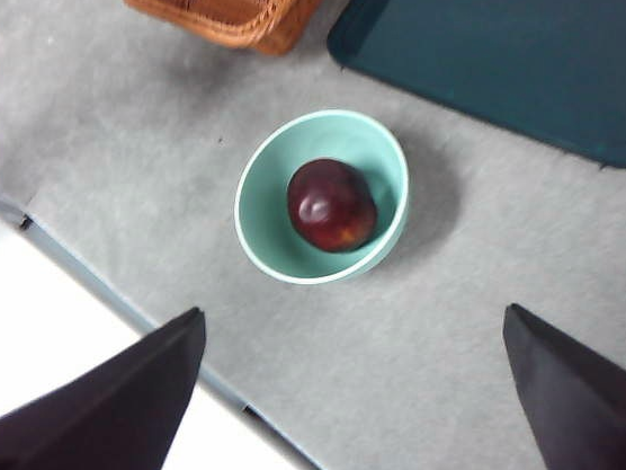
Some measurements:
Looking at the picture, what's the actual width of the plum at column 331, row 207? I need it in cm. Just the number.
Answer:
5.5
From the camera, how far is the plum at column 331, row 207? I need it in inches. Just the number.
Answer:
12.6
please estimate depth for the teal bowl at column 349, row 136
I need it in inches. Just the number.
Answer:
14.0
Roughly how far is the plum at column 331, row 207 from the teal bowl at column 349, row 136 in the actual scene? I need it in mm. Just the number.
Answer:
63
